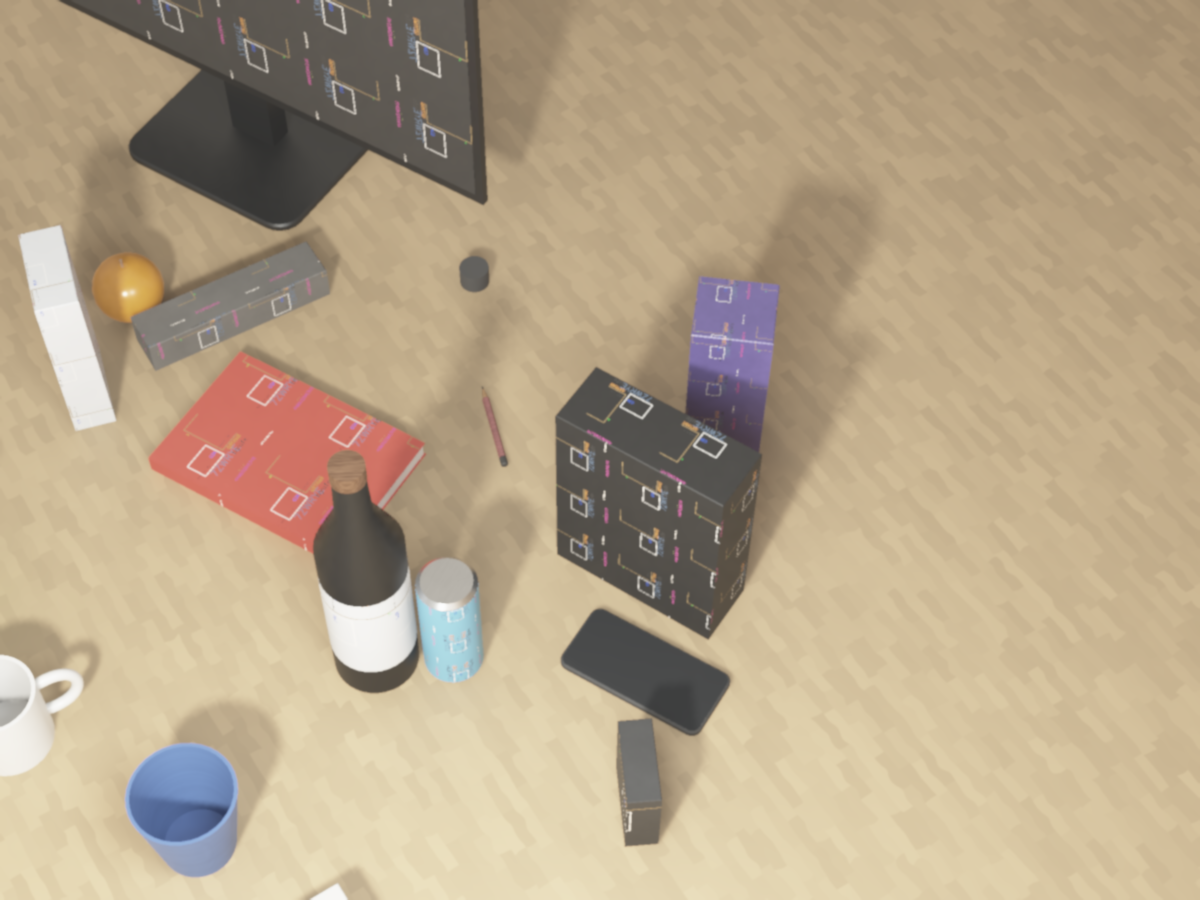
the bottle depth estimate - 1.6 metres
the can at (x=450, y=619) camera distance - 1.7 metres
